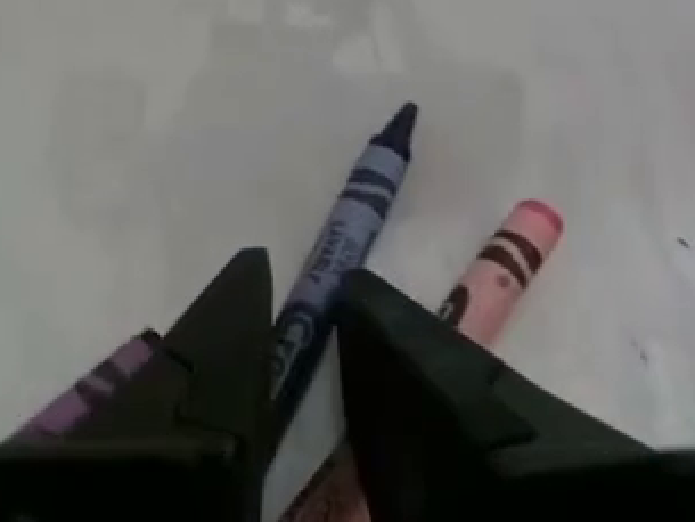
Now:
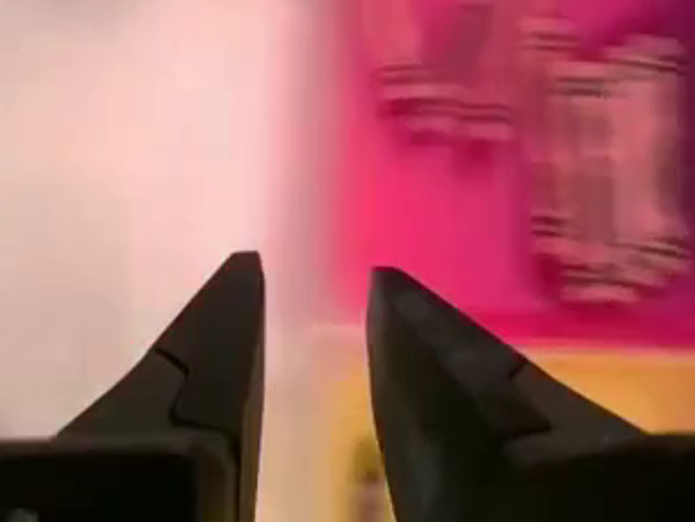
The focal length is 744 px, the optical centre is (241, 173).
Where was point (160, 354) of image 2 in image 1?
on the gripper
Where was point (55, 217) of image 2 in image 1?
out of view
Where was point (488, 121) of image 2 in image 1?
out of view
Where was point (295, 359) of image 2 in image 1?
out of view
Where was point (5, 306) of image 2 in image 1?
out of view
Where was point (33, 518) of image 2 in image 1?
on the gripper
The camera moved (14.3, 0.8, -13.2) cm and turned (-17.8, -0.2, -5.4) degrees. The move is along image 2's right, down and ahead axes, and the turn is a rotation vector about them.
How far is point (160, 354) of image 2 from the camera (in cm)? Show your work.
In image 1: it moves with the camera, so can't triangulate
Estimated depth ≈ 7.5 cm
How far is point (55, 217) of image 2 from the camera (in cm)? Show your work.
In image 1: out of view, so can't triangulate
Estimated depth ≈ 25.9 cm
